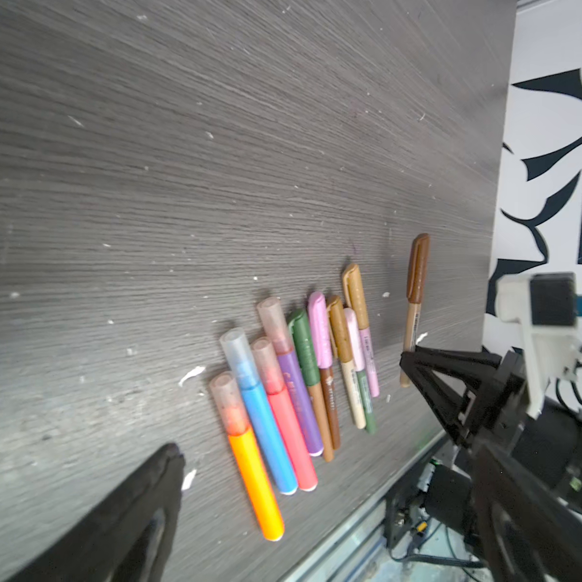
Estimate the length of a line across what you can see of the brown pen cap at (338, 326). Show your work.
Actual size ≈ 6.0 cm
Edges: (332, 296), (346, 362)
Apparent size = √((346 - 332)² + (362 - 296)²) = 67 px
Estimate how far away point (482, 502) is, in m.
0.088
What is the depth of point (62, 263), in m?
0.140
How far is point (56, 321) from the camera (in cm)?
14.0
